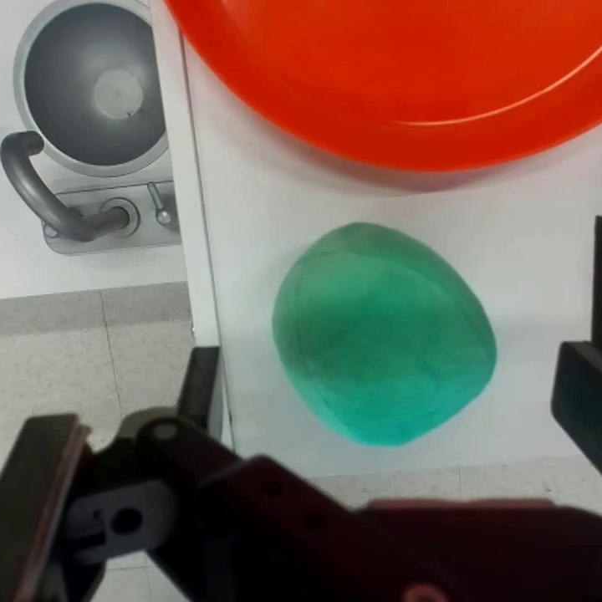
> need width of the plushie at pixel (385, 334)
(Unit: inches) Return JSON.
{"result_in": 2.3}
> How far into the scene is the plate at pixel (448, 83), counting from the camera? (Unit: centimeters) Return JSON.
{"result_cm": 19.6}
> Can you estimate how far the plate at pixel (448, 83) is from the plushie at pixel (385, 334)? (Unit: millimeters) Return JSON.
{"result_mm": 88}
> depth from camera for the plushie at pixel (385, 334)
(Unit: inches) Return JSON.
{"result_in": 6.5}
